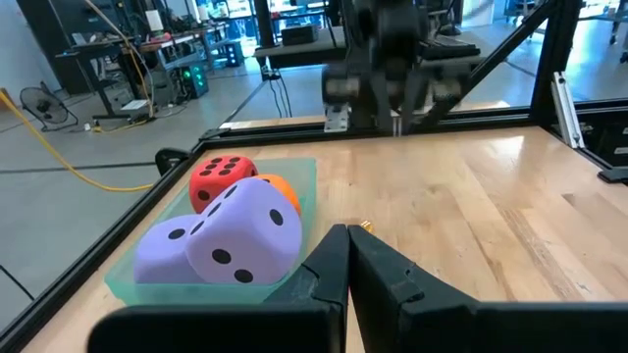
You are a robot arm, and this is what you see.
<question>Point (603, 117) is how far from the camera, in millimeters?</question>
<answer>approximately 635 millimeters</answer>
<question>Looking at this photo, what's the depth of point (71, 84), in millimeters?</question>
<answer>approximately 4630 millimeters</answer>
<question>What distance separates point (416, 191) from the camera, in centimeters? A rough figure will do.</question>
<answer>approximately 49 centimeters</answer>
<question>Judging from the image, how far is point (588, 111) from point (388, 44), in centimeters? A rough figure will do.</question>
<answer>approximately 54 centimeters</answer>
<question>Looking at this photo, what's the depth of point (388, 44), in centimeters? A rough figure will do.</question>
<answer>approximately 38 centimeters</answer>
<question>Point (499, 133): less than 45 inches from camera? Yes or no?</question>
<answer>yes</answer>
